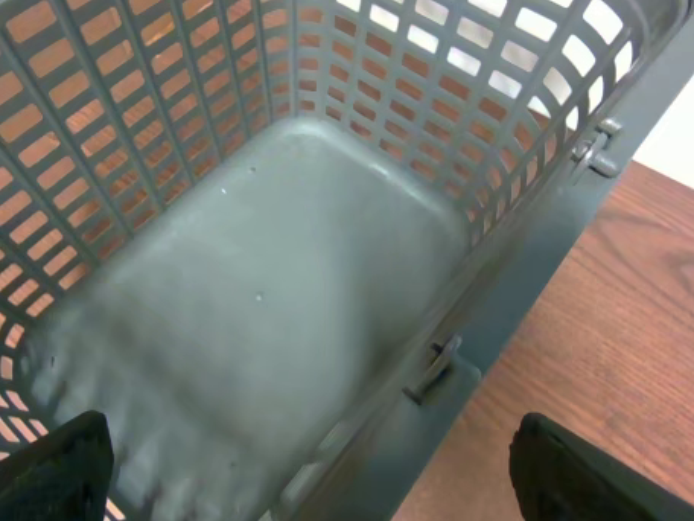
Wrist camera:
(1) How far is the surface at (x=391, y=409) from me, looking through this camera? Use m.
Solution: 0.133 m.
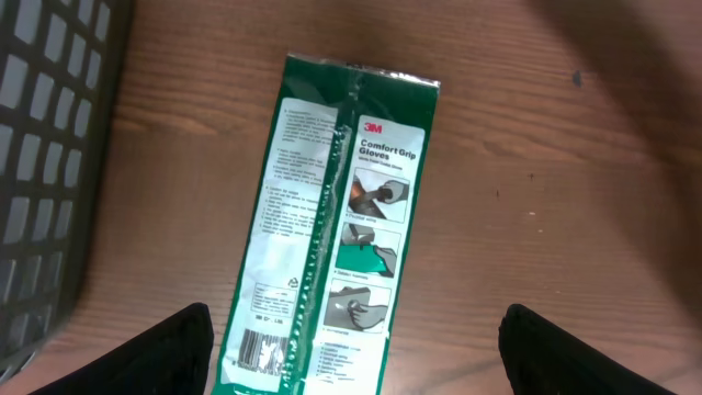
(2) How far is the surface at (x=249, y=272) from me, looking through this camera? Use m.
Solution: 0.304 m.
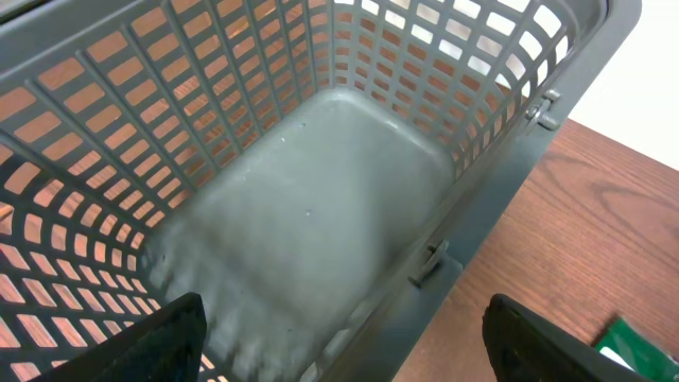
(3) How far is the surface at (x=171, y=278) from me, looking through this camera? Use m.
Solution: 0.391 m.
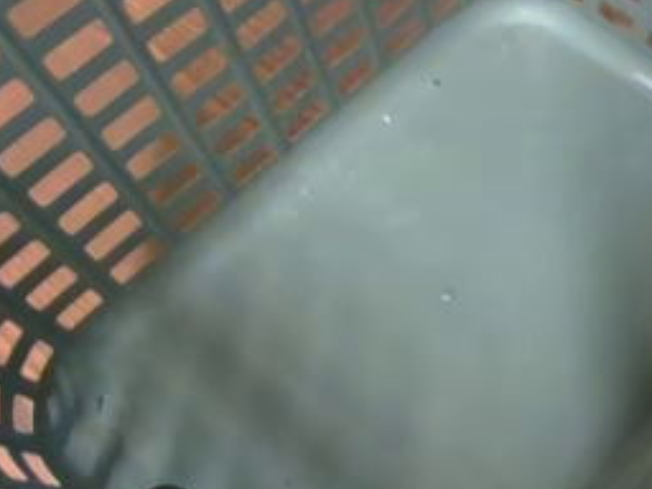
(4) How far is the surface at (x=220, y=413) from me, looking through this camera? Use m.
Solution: 0.425 m.
